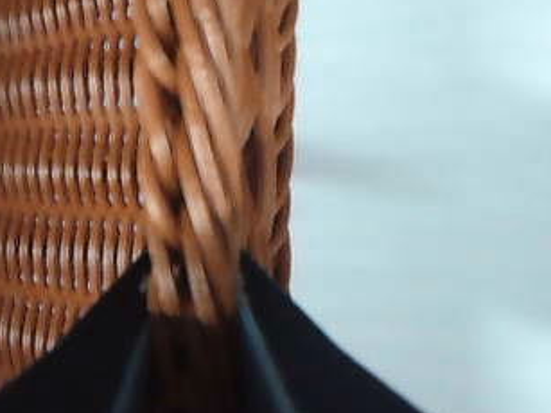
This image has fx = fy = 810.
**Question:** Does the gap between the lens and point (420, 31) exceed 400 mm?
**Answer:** no

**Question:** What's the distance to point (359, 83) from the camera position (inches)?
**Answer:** 11.4 in

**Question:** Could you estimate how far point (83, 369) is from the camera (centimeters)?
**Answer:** 9.3 cm

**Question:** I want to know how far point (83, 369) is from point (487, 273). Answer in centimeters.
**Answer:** 19.3 cm

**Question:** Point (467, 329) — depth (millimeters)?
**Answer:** 265 mm

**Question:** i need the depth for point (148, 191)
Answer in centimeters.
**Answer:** 11.1 cm

